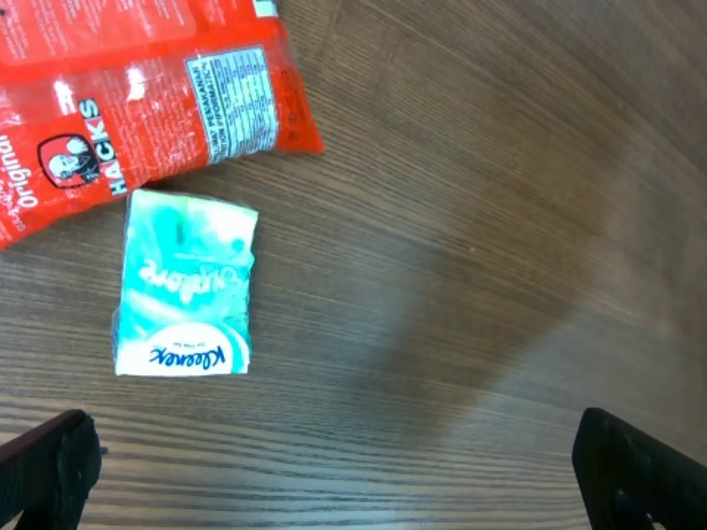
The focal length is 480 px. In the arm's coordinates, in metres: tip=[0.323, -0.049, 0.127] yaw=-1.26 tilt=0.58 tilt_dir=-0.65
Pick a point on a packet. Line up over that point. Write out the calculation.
Packet: at (180, 321)
Where the gripper would land: (203, 314)
Error right in the picture ≈ -0.009 m
Error up in the picture ≈ -0.001 m
Picture right, in the arm's axes = (cos(yaw), sin(yaw)) = (cos(-1.26), sin(-1.26)) = (0.306, -0.952)
Picture up, in the arm's axes = (-sin(yaw), cos(yaw)) = (0.952, 0.306)
Move = error right × picture right + error up × picture up = -0.009 × (0.306, -0.952) + (-0.001) × (0.952, 0.306) = (-0.004, 0.008) m
New position = tip + move = (0.323, -0.049) + (-0.004, 0.008) = (0.319, -0.041) m
Distance to move = √((-0.004)² + 0.008²) = 0.009 m
Lined up before moving (within 0.02 m)? 0.009 < 0.02, so yes
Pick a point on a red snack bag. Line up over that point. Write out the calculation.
Red snack bag: at (97, 94)
Where the gripper would land: (203, 314)
Error right in the picture ≈ -0.034 m
Error up in the picture ≈ 0.080 m
Picture right, in the arm's axes = (cos(yaw), sin(yaw)) = (cos(-1.26), sin(-1.26)) = (0.306, -0.952)
Picture up, in the arm's axes = (-sin(yaw), cos(yaw)) = (0.952, 0.306)
Move = error right × picture right + error up × picture up = -0.034 × (0.306, -0.952) + 0.080 × (0.952, 0.306) = (0.066, 0.057) m
New position = tip + move = (0.323, -0.049) + (0.066, 0.057) = (0.389, 0.008) m
Distance to move = √(0.066² + 0.057²) = 0.087 m
Lined up before moving (within 0.02 m)? 0.087 ≥ 0.02, so no
